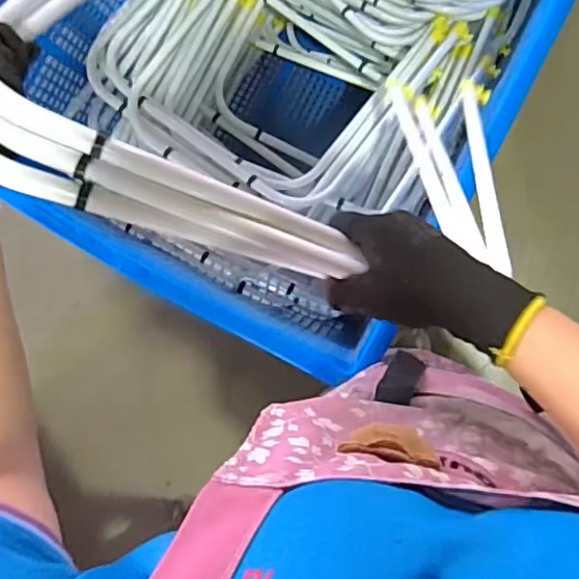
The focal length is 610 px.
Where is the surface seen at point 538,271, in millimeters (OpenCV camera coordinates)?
(556, -51, 1341)

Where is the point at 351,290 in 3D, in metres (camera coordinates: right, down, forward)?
(0.044, -0.004, 0.420)

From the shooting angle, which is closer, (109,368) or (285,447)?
(285,447)

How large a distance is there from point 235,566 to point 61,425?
1455 millimetres

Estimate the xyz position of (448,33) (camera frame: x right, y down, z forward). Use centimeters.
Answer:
(27.3, -43.8, 96.9)

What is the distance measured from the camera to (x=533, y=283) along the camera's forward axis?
133.6cm

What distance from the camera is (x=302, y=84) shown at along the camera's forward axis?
4.361 feet

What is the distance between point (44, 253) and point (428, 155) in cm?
112.3

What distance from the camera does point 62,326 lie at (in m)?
1.568

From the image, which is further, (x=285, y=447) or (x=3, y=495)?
(x=3, y=495)

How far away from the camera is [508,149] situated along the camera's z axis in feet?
4.290

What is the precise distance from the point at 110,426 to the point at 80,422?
73 millimetres

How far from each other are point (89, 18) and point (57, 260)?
2.344 ft

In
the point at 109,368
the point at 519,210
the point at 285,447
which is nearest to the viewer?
the point at 285,447

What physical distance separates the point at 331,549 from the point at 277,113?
1.252 metres

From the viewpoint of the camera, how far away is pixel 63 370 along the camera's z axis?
157.7 centimetres

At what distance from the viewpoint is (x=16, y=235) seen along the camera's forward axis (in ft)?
4.798

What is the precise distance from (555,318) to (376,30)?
3.012ft

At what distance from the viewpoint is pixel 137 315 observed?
1.613 m

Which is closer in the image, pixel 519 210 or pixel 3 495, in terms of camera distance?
pixel 3 495

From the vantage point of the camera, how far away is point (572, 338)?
1.151ft

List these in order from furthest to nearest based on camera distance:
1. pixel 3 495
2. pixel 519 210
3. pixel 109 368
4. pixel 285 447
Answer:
1. pixel 109 368
2. pixel 519 210
3. pixel 3 495
4. pixel 285 447

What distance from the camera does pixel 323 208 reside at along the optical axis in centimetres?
97.4
